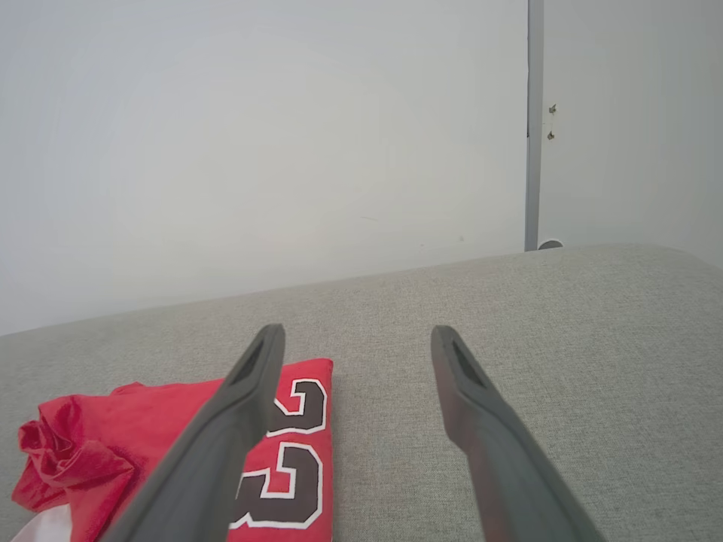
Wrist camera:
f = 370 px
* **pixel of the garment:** x=143, y=420
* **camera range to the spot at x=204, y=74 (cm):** 51.0
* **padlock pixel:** Not in frame
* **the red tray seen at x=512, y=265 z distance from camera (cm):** Not in frame
